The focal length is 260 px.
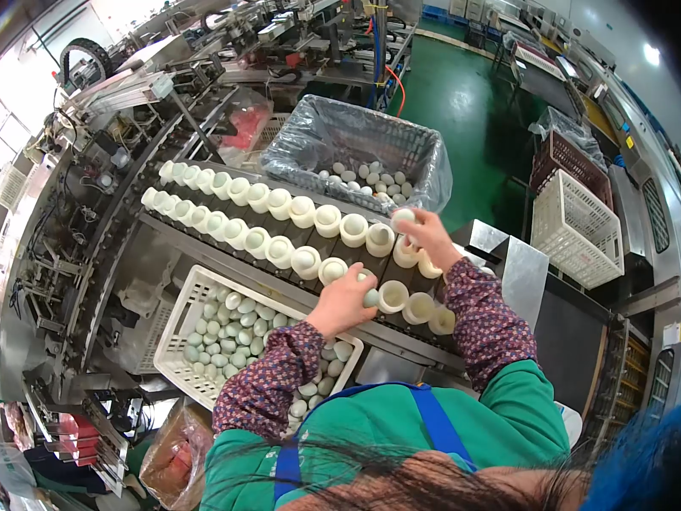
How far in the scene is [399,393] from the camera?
32.5 cm

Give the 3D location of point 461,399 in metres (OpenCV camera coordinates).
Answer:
(0.160, 0.181, 0.272)

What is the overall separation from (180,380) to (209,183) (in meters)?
0.534

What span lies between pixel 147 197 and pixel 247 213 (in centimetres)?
35.9

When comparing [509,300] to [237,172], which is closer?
[509,300]

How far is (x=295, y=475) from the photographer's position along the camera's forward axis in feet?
0.692

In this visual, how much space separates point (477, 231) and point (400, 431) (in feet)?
1.767

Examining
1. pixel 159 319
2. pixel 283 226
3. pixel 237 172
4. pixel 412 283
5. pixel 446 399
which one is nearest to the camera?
pixel 446 399

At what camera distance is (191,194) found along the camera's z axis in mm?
673

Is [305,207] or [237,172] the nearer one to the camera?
[305,207]

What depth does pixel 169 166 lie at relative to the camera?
65.0 cm

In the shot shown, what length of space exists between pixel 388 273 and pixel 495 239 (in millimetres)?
318

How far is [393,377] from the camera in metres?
0.524

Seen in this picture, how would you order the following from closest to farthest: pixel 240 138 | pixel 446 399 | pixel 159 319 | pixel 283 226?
1. pixel 446 399
2. pixel 283 226
3. pixel 159 319
4. pixel 240 138

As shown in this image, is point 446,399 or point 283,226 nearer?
point 446,399

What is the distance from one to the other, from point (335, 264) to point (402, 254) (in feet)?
0.485

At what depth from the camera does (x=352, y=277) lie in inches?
18.25

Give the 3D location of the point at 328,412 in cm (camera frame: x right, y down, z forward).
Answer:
(-1.4, 21.8, 31.7)

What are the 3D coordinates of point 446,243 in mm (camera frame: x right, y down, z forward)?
(188, -23, 436)

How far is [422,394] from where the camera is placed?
31.3cm

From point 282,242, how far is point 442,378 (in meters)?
0.470

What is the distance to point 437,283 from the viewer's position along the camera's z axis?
56.0 cm

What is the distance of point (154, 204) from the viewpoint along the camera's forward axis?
0.620 m
